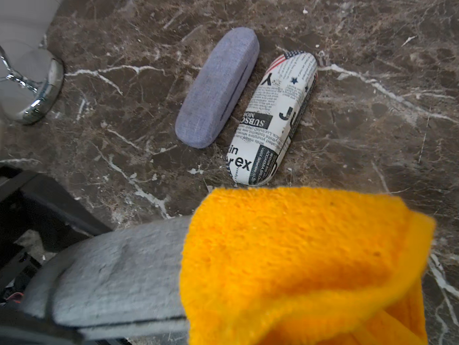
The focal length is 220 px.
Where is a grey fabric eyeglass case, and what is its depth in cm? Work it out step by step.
Location: (225, 72)
Edges: (187, 144), (248, 28)
Span in pixels = sqrt((248 - 187)^2 + (144 - 28)^2) = 131 px
Physical span: about 15.7 cm
Depth = focal length * physical span / span in pixels = 220 * 15.7 / 131 = 26.4 cm
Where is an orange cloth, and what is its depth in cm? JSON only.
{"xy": [303, 264], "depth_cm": 7.0}
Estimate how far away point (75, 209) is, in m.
0.17
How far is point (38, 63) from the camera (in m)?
0.44
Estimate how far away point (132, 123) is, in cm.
35.6
